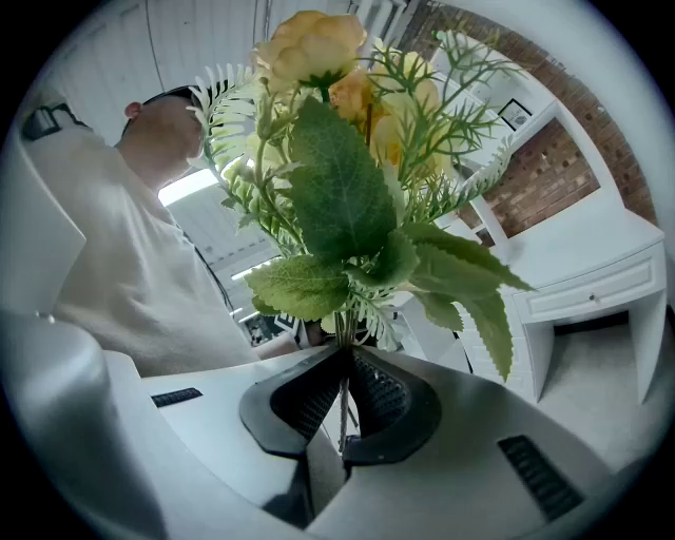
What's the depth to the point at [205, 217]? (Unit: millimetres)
1895 millimetres
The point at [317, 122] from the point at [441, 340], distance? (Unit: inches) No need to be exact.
72 inches
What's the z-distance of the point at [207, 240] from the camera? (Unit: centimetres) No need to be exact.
230 centimetres
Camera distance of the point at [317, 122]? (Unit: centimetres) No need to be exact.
6 centimetres
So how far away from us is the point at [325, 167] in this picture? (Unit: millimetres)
73 millimetres
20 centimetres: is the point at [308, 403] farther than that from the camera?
No
